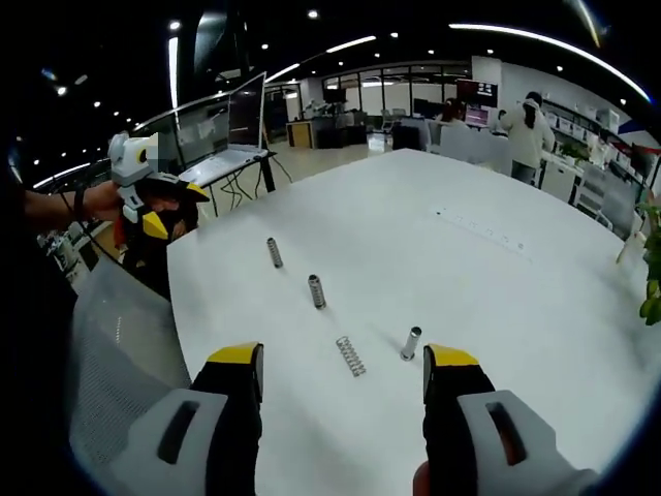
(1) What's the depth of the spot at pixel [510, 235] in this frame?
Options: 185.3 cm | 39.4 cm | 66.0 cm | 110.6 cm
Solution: 39.4 cm
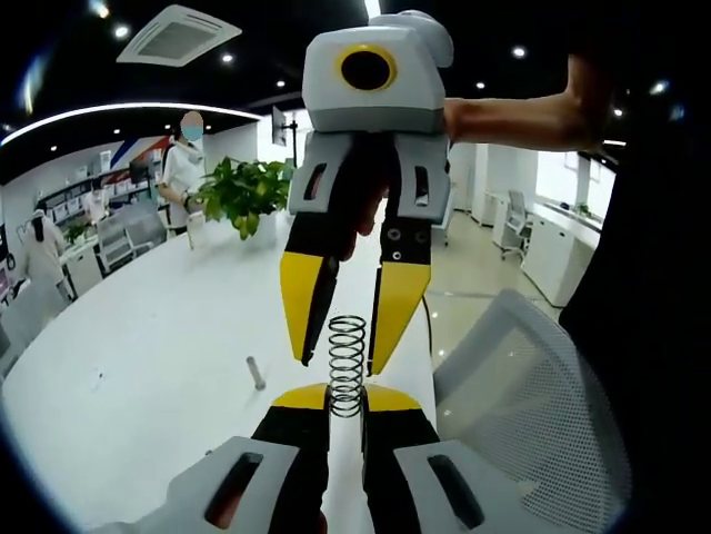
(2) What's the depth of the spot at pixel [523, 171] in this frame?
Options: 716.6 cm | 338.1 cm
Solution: 338.1 cm
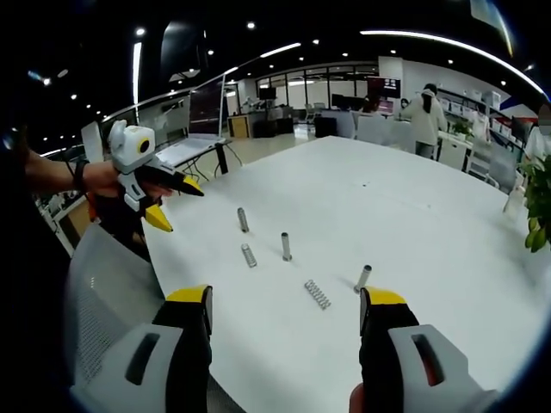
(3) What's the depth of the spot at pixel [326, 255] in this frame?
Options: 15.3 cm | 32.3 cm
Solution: 32.3 cm
